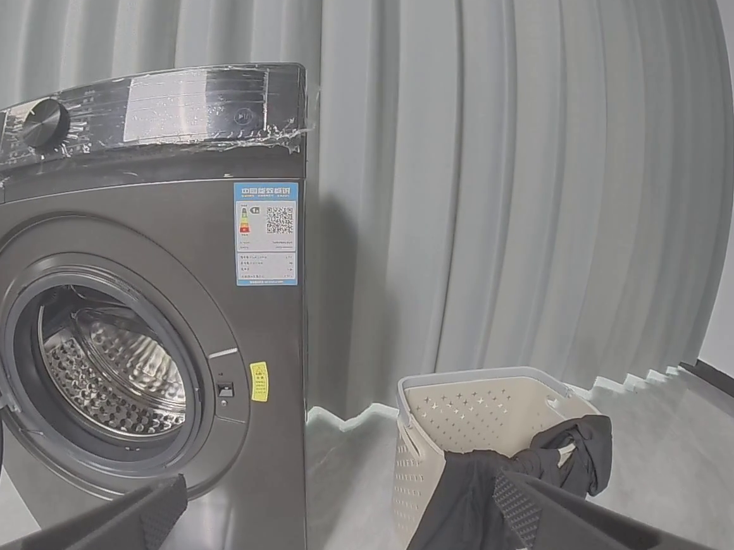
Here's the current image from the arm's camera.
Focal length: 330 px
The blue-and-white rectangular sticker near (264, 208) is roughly 0.066 m across.
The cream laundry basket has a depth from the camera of 0.724 m.
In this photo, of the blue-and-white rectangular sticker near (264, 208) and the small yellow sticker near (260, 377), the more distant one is the small yellow sticker.
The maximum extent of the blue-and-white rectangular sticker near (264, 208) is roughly 0.110 m.
